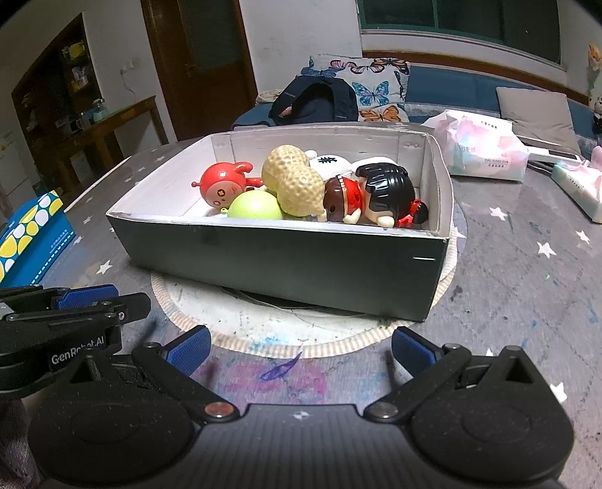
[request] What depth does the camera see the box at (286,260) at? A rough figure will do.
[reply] approximately 7 in
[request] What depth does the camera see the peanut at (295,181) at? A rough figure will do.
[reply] approximately 8 in
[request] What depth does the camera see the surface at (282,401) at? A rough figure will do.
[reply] approximately 6 in
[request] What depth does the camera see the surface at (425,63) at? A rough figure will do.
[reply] approximately 61 in
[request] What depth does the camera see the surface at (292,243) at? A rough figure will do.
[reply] approximately 6 in
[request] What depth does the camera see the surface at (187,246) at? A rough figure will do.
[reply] approximately 8 in
